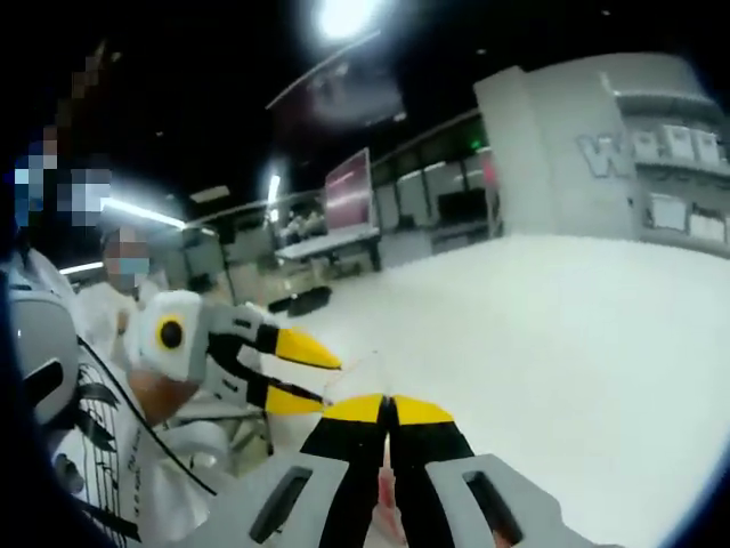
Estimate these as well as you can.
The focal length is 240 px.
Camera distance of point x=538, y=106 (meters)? 1.731 meters
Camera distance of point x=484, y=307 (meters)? 0.371 meters
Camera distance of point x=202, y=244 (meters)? 3.331 meters
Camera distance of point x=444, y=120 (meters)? 3.016 meters
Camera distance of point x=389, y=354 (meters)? 0.294 meters
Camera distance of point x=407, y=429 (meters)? 0.075 meters
